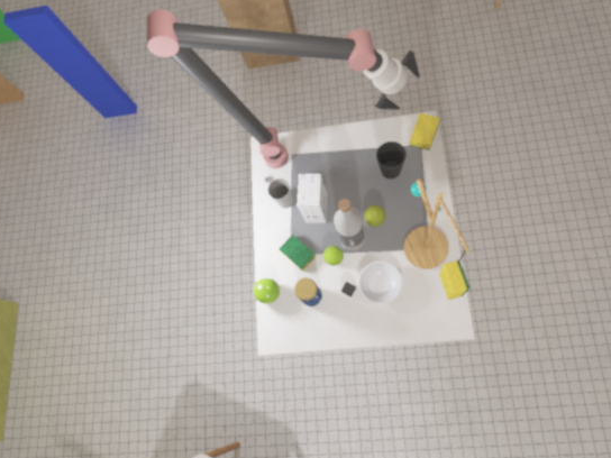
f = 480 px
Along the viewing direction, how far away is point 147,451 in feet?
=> 7.1 ft
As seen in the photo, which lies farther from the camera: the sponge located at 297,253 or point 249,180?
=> point 249,180
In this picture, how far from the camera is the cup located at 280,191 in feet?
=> 5.1 ft
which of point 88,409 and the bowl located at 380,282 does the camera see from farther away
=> point 88,409
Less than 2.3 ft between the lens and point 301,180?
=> no
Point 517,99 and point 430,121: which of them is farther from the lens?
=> point 517,99
